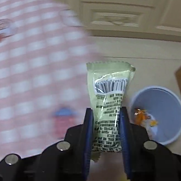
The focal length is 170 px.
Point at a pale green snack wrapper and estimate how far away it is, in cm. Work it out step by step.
Position in the image: (110, 91)
Edge pixels: (110, 60), (113, 152)
Span in pixels = √((113 - 110)² + (152 - 60)²) = 92 px
True span ≈ 7.0 cm
Distance = focal length × true span / span in pixels = 170 × 7.0 / 92 = 12.9 cm
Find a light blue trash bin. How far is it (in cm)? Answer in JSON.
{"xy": [157, 114], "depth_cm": 82.8}
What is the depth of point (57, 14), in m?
0.219
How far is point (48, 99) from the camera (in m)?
0.160
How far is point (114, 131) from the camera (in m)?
0.112
